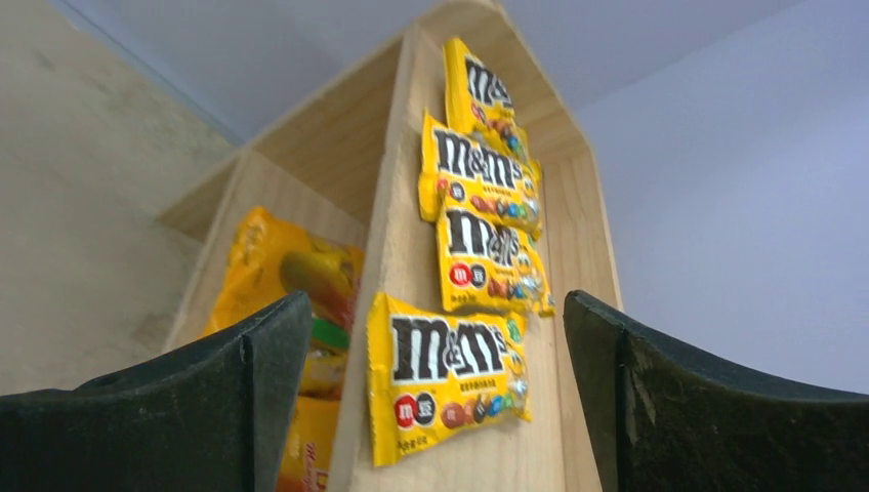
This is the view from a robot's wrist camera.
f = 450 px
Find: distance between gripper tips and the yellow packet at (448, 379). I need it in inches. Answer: 2.2
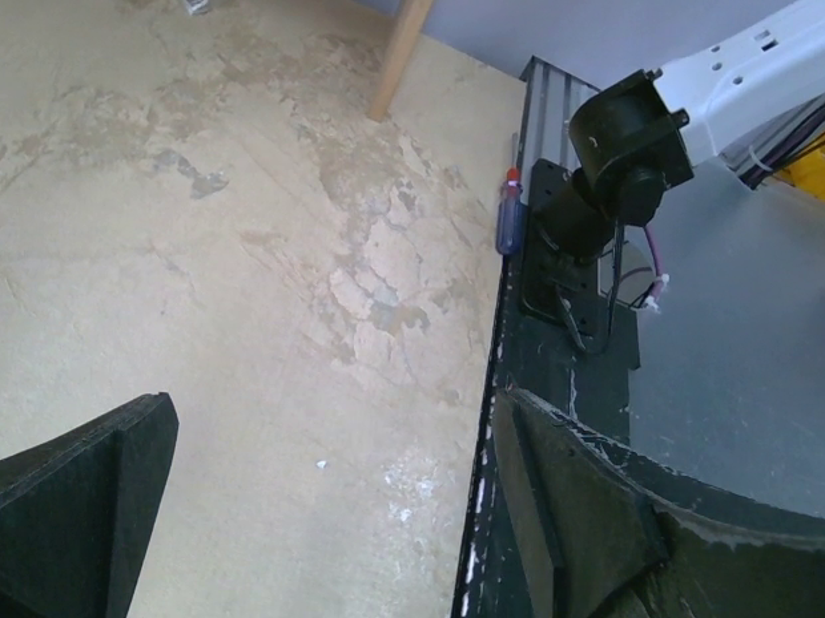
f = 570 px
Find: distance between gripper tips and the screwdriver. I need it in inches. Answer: 15.8
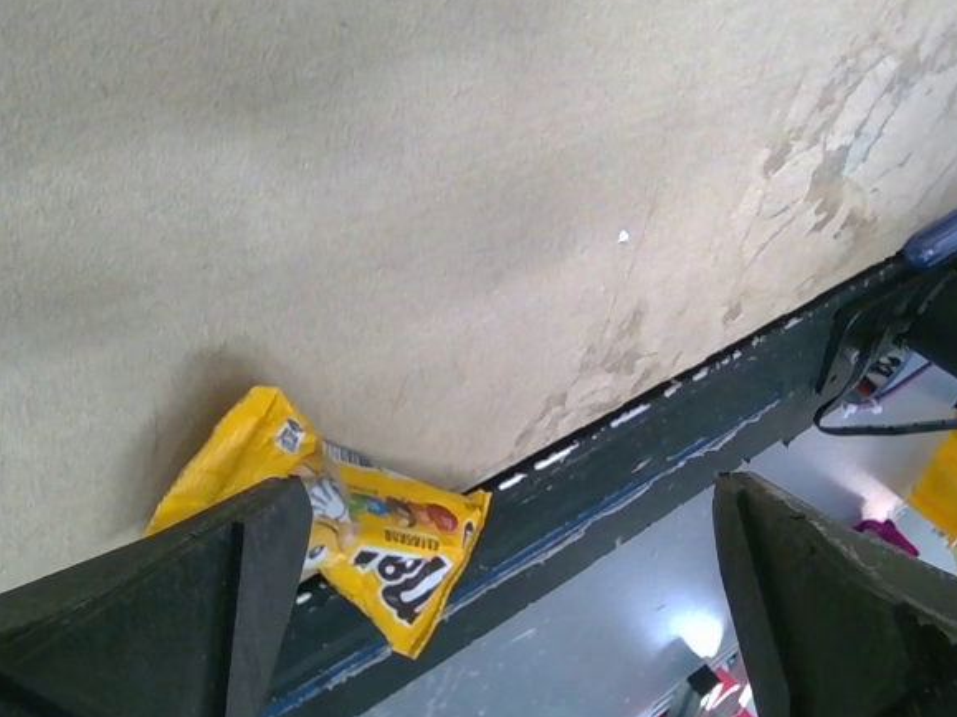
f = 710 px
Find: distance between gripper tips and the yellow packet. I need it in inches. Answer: 3.2
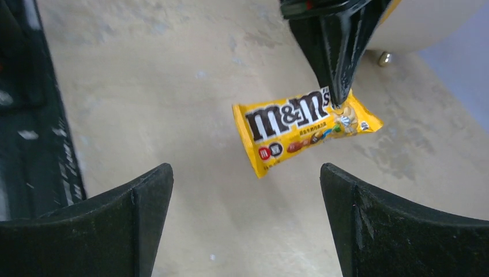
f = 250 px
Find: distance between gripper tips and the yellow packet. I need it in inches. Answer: 2.9
